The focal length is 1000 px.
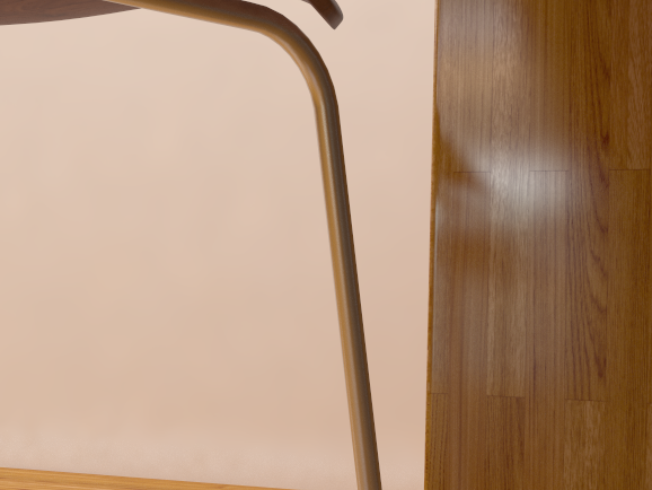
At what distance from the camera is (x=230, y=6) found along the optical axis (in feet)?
1.43

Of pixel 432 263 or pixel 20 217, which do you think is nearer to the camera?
pixel 432 263

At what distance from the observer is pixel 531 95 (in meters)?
0.64

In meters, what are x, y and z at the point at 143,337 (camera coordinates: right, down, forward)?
(-0.24, 0.12, 1.33)

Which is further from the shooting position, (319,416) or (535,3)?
(319,416)

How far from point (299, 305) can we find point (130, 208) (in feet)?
0.90

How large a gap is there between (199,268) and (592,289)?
773 millimetres

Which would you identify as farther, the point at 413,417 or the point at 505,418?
the point at 413,417

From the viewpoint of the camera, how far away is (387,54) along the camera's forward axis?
4.17 ft

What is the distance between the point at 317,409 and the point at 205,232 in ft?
0.90

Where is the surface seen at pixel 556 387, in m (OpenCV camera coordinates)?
(0.14, 0.09, 0.62)

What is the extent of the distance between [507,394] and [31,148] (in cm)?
96

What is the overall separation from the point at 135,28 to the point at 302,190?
1.08 feet

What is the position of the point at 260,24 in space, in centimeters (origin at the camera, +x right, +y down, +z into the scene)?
(-3, -10, 45)

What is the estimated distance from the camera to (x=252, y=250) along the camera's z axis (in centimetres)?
130

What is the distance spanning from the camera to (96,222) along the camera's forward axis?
1.36 m

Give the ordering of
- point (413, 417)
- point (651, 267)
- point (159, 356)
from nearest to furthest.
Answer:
point (651, 267) < point (413, 417) < point (159, 356)

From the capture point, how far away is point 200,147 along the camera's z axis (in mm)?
1331

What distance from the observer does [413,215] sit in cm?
125

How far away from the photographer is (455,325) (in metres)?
0.64

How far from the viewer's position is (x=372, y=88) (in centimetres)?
127

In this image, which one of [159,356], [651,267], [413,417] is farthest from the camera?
[159,356]

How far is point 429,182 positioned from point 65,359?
55 cm
